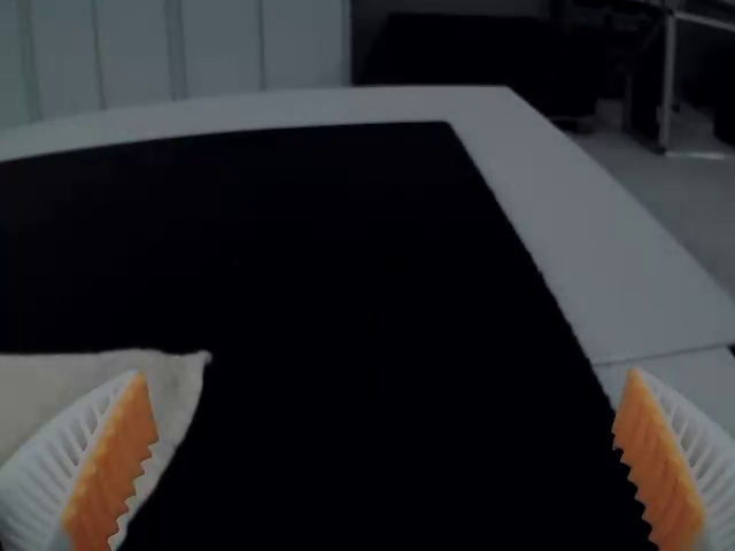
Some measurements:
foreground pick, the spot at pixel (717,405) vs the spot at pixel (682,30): the spot at pixel (717,405)
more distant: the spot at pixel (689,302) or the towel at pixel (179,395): the spot at pixel (689,302)
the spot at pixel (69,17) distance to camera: 10.1 feet
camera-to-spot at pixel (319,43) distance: 11.2 feet
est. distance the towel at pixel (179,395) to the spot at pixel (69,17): 11.9 feet
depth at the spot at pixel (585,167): 2.6 feet
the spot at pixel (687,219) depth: 8.2 feet
